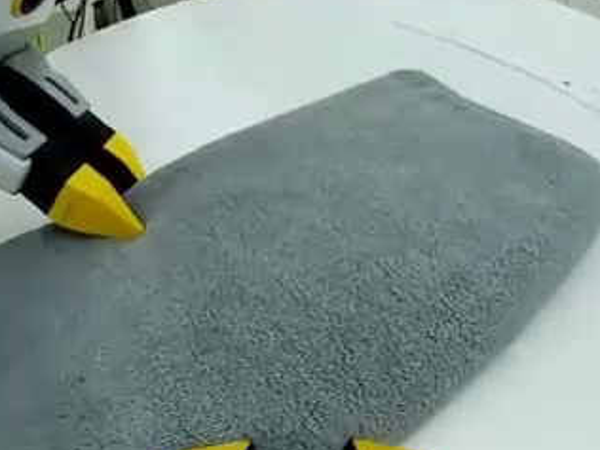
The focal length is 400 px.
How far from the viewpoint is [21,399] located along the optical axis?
0.403 feet

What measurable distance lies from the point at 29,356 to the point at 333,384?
12.8cm

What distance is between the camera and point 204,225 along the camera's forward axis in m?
0.19

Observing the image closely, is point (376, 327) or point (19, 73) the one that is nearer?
point (376, 327)

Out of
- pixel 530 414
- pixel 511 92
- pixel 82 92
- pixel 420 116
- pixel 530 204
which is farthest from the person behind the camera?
pixel 82 92

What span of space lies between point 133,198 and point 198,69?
0.734ft

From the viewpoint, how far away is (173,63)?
0.41 meters

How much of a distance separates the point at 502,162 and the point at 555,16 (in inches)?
25.44

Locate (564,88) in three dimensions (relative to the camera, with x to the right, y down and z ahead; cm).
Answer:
(26.4, -14.4, 32.4)

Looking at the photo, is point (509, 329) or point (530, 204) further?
point (530, 204)

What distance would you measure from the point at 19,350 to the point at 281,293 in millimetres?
120

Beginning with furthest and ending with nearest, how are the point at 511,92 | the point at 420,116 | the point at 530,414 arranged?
the point at 511,92, the point at 420,116, the point at 530,414

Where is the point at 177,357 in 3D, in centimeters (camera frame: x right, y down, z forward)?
(-4.5, 4.8, 13.6)

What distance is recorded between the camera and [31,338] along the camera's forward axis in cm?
14.3

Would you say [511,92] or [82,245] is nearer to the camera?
[82,245]

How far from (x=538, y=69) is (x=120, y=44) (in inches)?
21.77

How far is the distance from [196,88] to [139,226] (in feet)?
0.66

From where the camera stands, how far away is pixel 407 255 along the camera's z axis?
162mm

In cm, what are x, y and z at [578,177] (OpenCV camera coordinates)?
(16.0, -3.2, 19.2)

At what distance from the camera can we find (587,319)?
14.7 centimetres

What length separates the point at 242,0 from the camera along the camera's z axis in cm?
62.5

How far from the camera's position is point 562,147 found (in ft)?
0.69

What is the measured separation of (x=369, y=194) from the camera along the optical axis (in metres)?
0.19
